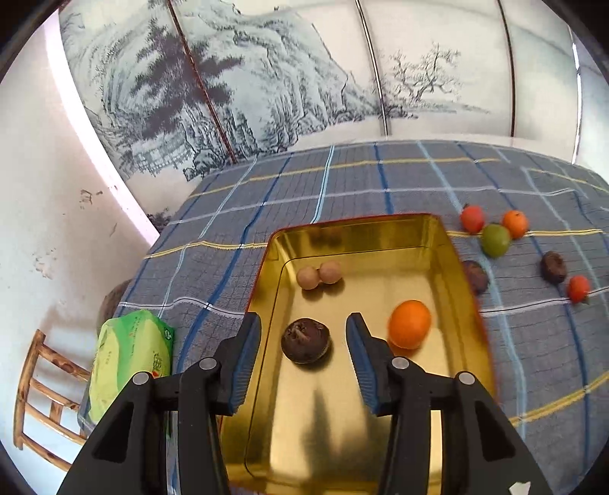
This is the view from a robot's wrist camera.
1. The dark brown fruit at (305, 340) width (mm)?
40 millimeters wide.
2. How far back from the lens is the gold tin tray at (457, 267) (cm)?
Somewhere near 16.4 centimeters.
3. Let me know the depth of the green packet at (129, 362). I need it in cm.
The depth is 16.3 centimeters.
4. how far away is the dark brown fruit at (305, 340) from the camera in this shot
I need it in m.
It's about 0.174 meters away.
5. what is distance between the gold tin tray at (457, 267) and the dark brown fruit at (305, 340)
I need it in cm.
approx 13.8 centimeters
